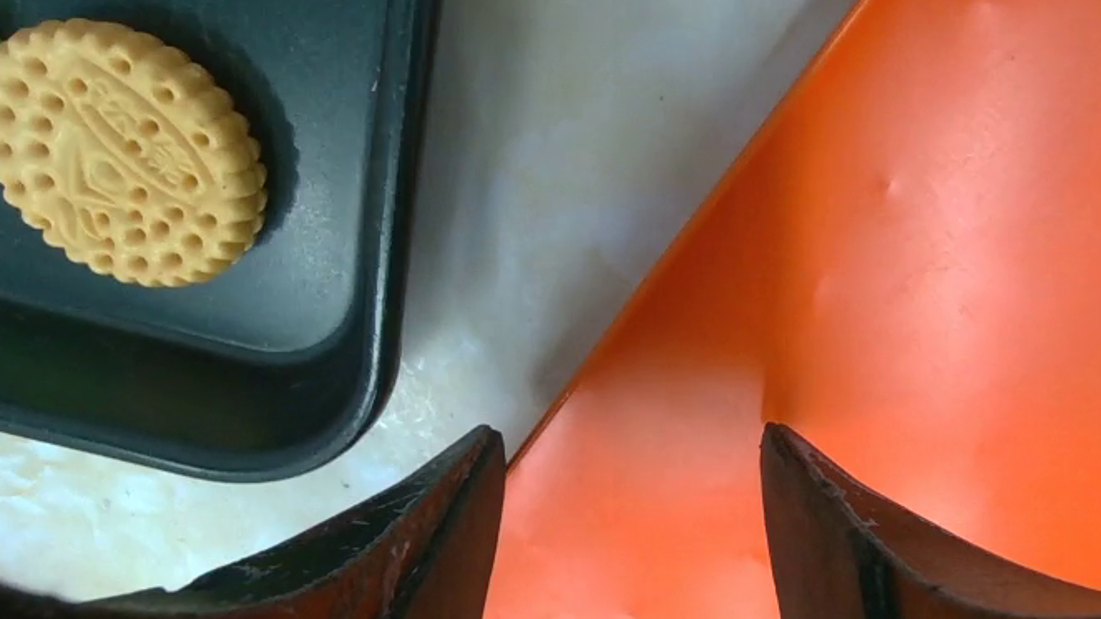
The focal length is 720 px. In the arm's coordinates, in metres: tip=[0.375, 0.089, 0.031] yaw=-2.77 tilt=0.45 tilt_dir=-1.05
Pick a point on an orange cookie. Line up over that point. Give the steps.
Orange cookie: at (122, 153)
Going straight down, the gripper lands at: (639, 409)
Gap right in the picture ≈ -0.092 m
Gap up in the picture ≈ 0.057 m
Picture right, in the arm's axes = (cos(yaw), sin(yaw)) = (cos(-2.77), sin(-2.77)) = (-0.932, -0.363)
Picture up, in the arm's axes = (-sin(yaw), cos(yaw)) = (0.363, -0.932)
Move = gap right * picture right + gap up * picture up = -0.092 * (-0.932, -0.363) + 0.057 * (0.363, -0.932) = (0.106, -0.020) m
Goal = tip + move = (0.375, 0.089) + (0.106, -0.020) = (0.481, 0.069) m
Length of the move = sqrt(0.106^2 + (-0.020)^2) = 0.108 m
Lined up to begin with (within 0.02 m)? 0.108 >= 0.02, so no
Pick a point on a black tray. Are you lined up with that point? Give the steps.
Black tray: at (220, 379)
Going straight down, the gripper lands at: (639, 409)
Gap right in the picture ≈ -0.089 m
Gap up in the picture ≈ 0.008 m
Picture right, in the arm's axes = (cos(yaw), sin(yaw)) = (cos(-2.77), sin(-2.77)) = (-0.932, -0.363)
Picture up, in the arm's axes = (-sin(yaw), cos(yaw)) = (0.363, -0.932)
Move = gap right * picture right + gap up * picture up = -0.089 * (-0.932, -0.363) + 0.008 * (0.363, -0.932) = (0.086, 0.025) m
Goal = tip + move = (0.375, 0.089) + (0.086, 0.025) = (0.461, 0.114) m
Length of the move = sqrt(0.086^2 + 0.025^2) = 0.090 m
Lined up (within 0.02 m)? 0.090 >= 0.02, so no
